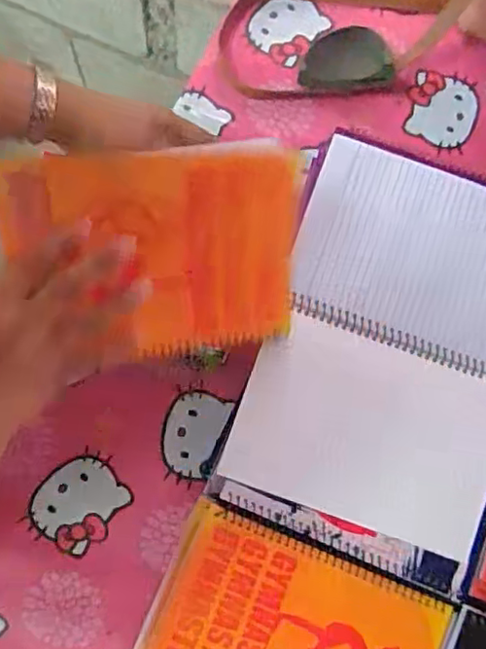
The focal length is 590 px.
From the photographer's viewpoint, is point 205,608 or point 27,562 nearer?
point 205,608

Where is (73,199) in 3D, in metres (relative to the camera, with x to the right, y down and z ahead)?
(-0.110, -0.080, 0.381)

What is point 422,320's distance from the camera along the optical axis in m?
0.48

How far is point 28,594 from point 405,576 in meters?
0.32

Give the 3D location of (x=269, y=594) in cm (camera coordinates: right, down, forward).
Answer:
(2.0, 20.2, 43.7)

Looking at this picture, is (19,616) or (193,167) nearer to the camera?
(193,167)

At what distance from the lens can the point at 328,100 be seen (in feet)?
1.98

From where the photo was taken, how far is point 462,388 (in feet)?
1.54

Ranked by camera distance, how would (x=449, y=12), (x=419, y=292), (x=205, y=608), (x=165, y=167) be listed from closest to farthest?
1. (x=165, y=167)
2. (x=205, y=608)
3. (x=419, y=292)
4. (x=449, y=12)

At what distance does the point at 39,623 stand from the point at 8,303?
1.005 feet

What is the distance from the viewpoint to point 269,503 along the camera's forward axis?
0.44 m

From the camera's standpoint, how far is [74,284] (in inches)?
14.58

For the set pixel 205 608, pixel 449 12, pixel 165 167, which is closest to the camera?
pixel 165 167

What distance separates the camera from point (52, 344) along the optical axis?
37.0 cm

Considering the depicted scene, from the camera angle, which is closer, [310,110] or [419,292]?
[419,292]

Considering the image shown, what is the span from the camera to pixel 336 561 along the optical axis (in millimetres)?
443

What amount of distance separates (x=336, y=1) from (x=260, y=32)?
0.08m

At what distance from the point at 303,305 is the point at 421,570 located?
219 mm

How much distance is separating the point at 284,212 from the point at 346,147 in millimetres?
114

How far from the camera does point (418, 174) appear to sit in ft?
1.64

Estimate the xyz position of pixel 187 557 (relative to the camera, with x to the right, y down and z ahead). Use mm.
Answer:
(-43, 177, 443)

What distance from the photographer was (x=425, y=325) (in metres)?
0.48

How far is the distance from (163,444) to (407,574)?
23.1 centimetres
